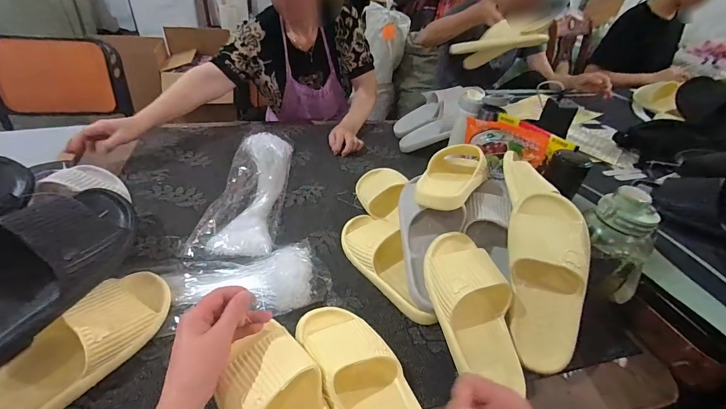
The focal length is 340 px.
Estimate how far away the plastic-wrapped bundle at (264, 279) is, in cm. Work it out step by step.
Edge pixels: (171, 300), (329, 272)
True size across the view ≈ 25.2 cm
Size in the image = sqrt((329 - 171)^2 + (300 - 272)^2) = 160 px
Depth = focal length * true size / size in the image = 340 * 25.2 / 160 = 53.5 cm
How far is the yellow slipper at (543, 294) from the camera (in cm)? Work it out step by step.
Edge pixels: (548, 192), (548, 374)
True size across the view ≈ 25.6 cm
Size in the image = 374 - 192 = 182 px
Depth = focal length * true size / size in the image = 340 * 25.6 / 182 = 47.8 cm
